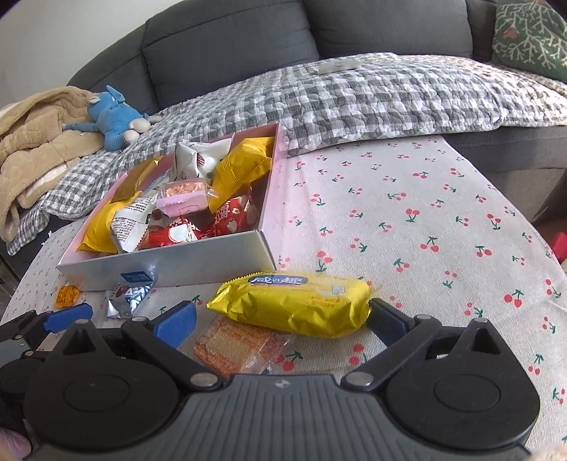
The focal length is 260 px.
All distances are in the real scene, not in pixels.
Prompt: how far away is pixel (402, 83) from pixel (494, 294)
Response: 312 mm

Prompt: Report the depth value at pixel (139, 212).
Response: 220 mm

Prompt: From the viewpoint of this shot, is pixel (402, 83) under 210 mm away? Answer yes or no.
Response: no

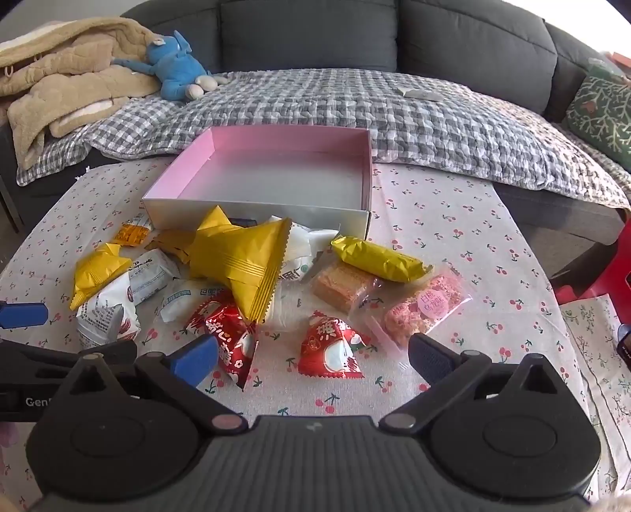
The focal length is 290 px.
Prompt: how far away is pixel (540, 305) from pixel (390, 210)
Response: 208 mm

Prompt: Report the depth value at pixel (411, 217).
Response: 332 mm

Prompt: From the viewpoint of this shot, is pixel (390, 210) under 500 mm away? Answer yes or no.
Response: yes

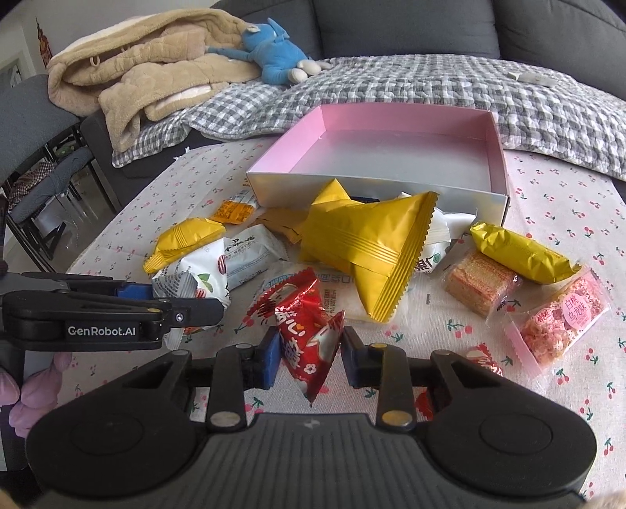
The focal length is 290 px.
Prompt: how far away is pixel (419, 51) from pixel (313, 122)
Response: 560 mm

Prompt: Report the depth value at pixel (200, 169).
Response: 463 mm

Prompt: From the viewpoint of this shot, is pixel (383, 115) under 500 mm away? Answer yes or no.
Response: yes

